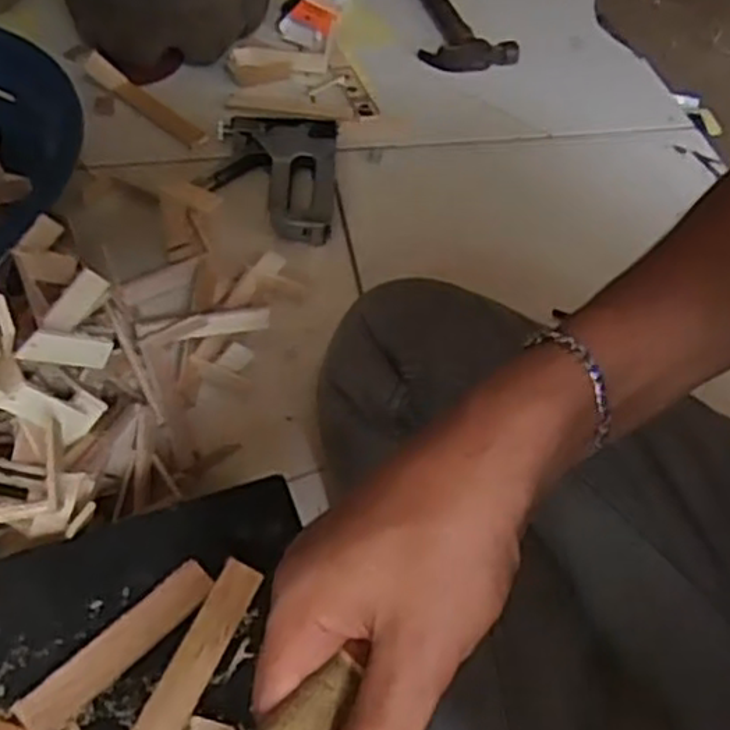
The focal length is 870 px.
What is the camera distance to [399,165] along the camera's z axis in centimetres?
83.5

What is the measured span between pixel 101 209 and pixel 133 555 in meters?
0.42

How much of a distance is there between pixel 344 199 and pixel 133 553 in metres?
0.45

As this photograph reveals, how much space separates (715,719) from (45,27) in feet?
2.85

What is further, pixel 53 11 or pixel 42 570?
pixel 53 11

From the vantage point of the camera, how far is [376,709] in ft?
0.91

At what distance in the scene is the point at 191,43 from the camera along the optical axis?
890 millimetres

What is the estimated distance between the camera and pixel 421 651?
0.28 m

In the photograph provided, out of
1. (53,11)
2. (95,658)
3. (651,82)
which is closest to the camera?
(95,658)

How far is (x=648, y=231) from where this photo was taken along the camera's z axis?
2.687 ft

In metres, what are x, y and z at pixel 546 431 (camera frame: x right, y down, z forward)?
(0.061, 0.021, 0.298)

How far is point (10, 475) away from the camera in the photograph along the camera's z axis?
46.4 cm

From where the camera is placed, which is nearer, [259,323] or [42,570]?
[42,570]

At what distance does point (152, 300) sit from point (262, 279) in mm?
93

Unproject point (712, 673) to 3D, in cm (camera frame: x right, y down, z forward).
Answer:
(17.8, 15.6, 47.8)

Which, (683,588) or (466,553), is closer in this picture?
(466,553)

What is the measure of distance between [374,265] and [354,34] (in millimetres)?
336

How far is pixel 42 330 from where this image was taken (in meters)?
0.48

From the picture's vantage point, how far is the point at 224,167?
0.79 m

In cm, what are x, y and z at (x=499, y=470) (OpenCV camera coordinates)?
(4.3, 3.3, 28.9)

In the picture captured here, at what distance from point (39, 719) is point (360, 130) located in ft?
2.01

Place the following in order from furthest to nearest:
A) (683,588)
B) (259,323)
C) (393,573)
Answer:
(259,323), (683,588), (393,573)

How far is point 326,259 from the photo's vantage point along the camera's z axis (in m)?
0.75
